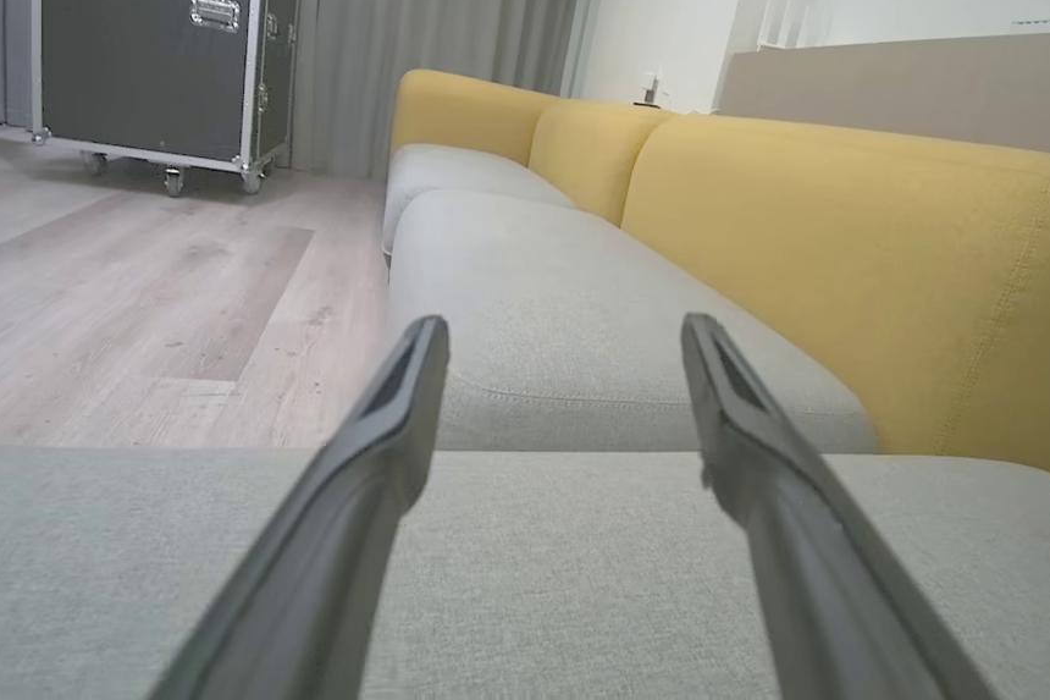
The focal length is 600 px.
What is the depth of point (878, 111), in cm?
126.3
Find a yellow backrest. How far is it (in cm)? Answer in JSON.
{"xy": [954, 264], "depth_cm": 71.1}
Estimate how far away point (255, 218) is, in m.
2.175
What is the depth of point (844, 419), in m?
0.706
